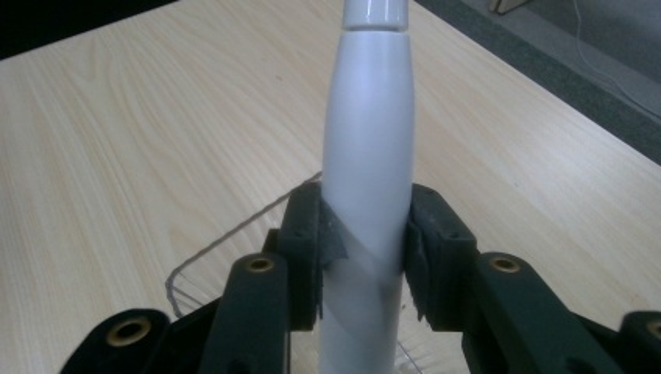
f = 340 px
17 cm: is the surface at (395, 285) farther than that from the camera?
No.
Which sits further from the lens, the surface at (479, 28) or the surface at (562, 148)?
The surface at (479, 28).
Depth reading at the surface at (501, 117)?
Roughly 31.1 cm.
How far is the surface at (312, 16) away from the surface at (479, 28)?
Roughly 115.2 cm.
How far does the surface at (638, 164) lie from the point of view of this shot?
Roughly 28.4 cm.
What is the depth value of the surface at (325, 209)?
Roughly 9.3 cm.
